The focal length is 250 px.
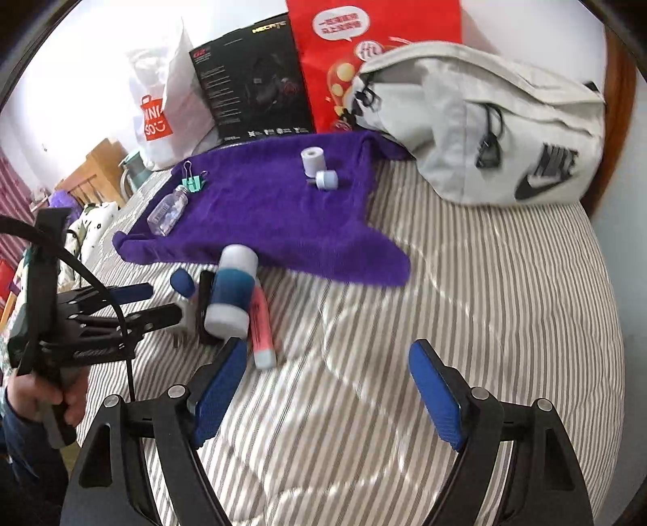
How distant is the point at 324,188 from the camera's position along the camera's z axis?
11.05 inches

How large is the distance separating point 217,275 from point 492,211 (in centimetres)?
30.1

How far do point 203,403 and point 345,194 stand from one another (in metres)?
0.257

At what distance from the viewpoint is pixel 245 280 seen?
0.637 ft

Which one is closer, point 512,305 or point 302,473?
point 302,473

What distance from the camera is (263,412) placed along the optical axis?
0.165 metres

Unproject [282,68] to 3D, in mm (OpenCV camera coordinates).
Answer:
(-72, -321, 283)

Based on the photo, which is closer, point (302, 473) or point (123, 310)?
point (302, 473)

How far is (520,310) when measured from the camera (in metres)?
0.174

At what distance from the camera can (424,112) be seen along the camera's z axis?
205 millimetres

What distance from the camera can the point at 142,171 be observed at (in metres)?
0.486

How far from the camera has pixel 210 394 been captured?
71mm

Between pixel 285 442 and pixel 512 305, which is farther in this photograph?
pixel 512 305

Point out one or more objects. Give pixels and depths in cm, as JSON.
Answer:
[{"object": "striped bed", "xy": [465, 291], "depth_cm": 19.5}, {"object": "pink tube", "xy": [261, 324], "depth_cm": 19.7}]

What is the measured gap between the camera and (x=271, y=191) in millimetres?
305

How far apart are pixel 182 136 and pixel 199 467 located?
536 mm

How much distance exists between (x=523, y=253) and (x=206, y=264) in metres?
0.349

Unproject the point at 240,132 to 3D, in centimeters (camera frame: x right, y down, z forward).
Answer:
(-17.3, -28.0, 40.8)
